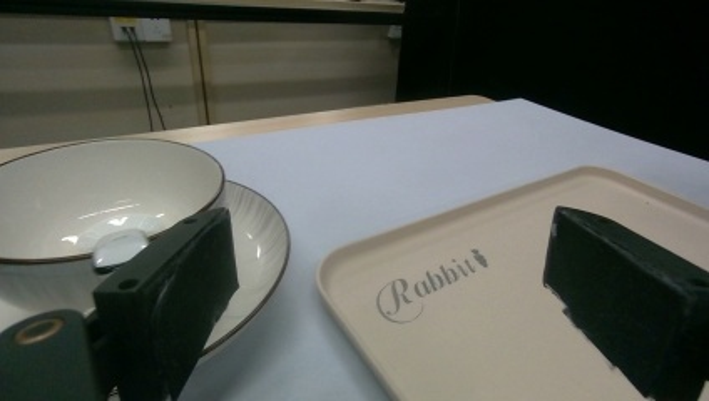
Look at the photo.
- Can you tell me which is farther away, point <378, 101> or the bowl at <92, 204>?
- point <378, 101>
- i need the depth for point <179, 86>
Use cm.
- roughly 130.0 cm
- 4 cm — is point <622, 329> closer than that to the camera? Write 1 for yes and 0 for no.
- 0
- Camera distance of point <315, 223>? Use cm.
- roughly 29.3 cm
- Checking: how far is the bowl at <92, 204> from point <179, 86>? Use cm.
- roughly 125.3 cm
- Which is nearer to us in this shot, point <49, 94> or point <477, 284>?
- point <477, 284>
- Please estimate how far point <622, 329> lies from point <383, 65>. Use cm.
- roughly 187.6 cm
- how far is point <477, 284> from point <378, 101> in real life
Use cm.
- roughly 175.6 cm
